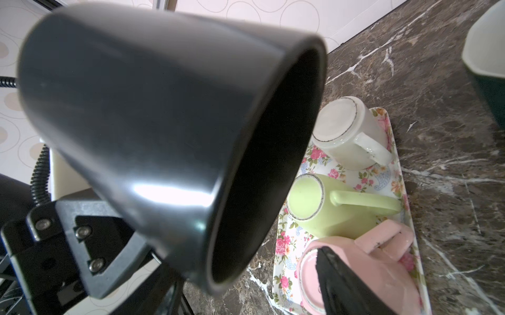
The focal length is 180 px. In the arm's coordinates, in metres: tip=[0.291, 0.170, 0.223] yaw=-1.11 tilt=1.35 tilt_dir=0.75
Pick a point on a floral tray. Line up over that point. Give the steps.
Floral tray: pixel (379, 179)
Spot straight below the gripper: (405, 296)
Offset right in the image ≈ 0.033 m (as if seen from straight overhead; perspective puts the point's pixel left of the landing spot)
Offset up in the image ≈ 0.124 m
Image right, in the arm's axes = (cos(yaw), sin(yaw)) = (cos(-1.11), sin(-1.11)) = (0.445, -0.896)
Image up, in the arm's axes = (-sin(yaw), cos(yaw)) = (0.896, 0.445)
Move = offset right × image right + offset up × image up = 0.033 × (0.445, -0.896) + 0.124 × (0.896, 0.445) = (0.126, 0.026) m
New position = tip + move = (0.291, 0.170) + (0.126, 0.026) = (0.417, 0.196) m
Length of the move = √(0.126² + 0.026²) = 0.129 m
Already lined up (within 0.02 m)? 0.129 ≥ 0.02, so no
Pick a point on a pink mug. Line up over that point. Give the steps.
Pink mug: pixel (374, 264)
Spot straight below the gripper: (405, 296)
Offset right in the image ≈ 0.013 m (as if seen from straight overhead; perspective puts the point's pixel left of the landing spot)
Offset up in the image ≈ 0.013 m
Image right, in the arm's axes = (cos(yaw), sin(yaw)) = (cos(-1.11), sin(-1.11)) = (0.445, -0.896)
Image up, in the arm's axes = (-sin(yaw), cos(yaw)) = (0.896, 0.445)
Move = offset right × image right + offset up × image up = 0.013 × (0.445, -0.896) + 0.013 × (0.896, 0.445) = (0.017, -0.006) m
New position = tip + move = (0.291, 0.170) + (0.017, -0.006) = (0.308, 0.164) m
Length of the move = √(0.017² + (-0.006)²) = 0.018 m
Already lined up (within 0.02 m)? 0.018 < 0.02, so yes
